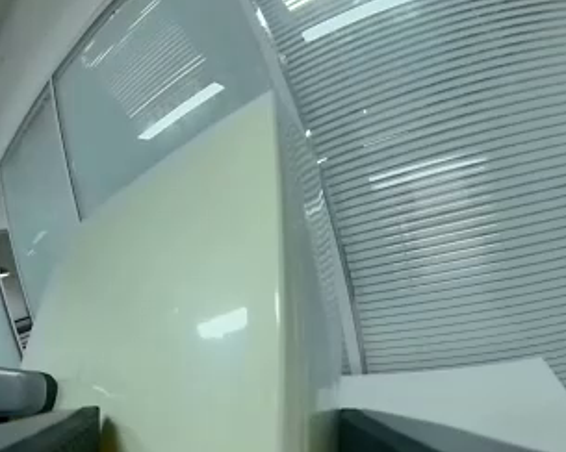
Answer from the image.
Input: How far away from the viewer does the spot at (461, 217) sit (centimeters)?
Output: 64
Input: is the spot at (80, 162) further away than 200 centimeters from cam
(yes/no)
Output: No
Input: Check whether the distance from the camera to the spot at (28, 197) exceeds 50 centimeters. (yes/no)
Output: Yes
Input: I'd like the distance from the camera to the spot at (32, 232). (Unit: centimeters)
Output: 132
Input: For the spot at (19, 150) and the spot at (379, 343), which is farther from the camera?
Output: spot at (19, 150)
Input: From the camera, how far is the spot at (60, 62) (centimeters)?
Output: 107
